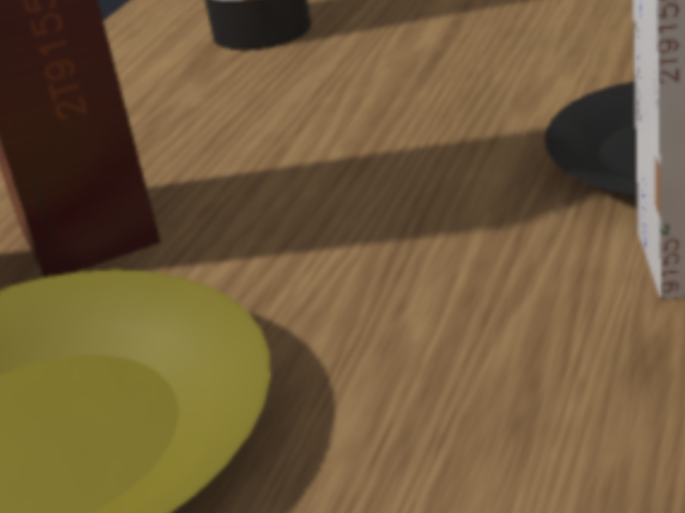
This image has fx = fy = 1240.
Looking at the plate at (22, 432) and the point at (441, 63), the camera sits closer to the plate at (22, 432).
The depth of the point at (8, 245) is 73 cm.
distance from the box at (34, 41) to the plate at (22, 432) is roughly 19 cm
The camera sees the point at (58, 135) at a depth of 65 cm.
From the lens, the box at (34, 41) is about 62 cm away.
The camera is separated from the point at (29, 92) by 64 cm.
